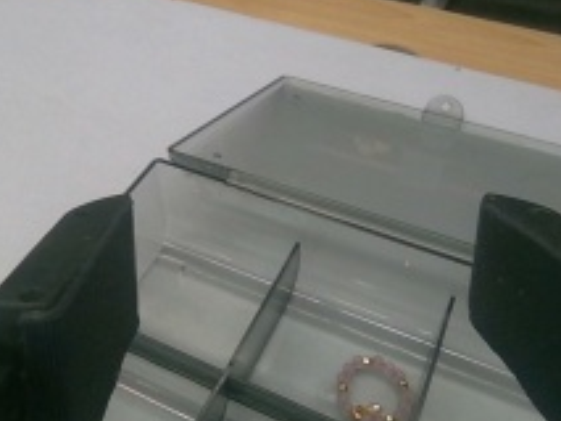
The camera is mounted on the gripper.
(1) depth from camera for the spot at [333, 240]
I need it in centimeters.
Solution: 21.3
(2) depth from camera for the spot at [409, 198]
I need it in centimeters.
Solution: 26.0
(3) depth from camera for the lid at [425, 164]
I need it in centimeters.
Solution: 27.6
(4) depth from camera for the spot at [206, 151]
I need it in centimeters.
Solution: 27.4
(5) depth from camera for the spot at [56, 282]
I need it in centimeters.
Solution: 7.2
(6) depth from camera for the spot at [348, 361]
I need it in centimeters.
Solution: 20.7
